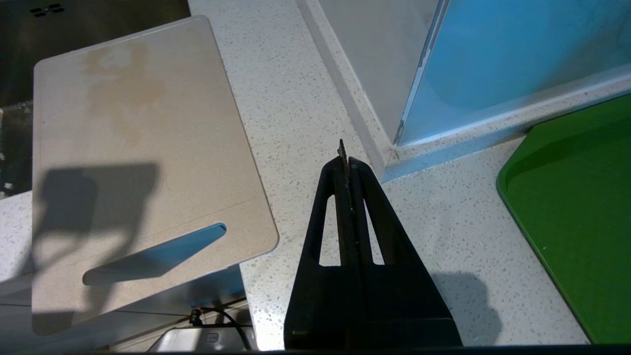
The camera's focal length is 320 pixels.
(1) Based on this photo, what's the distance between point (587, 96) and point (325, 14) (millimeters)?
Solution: approx 314 millimeters
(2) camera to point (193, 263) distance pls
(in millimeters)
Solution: Close to 325 millimeters.
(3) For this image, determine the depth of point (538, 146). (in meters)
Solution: 0.347 meters from the camera.
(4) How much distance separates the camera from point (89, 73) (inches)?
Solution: It's about 17.1 inches away.
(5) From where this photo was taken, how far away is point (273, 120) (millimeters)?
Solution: It's about 401 millimeters away.
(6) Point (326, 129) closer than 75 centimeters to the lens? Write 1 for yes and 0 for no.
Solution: 1
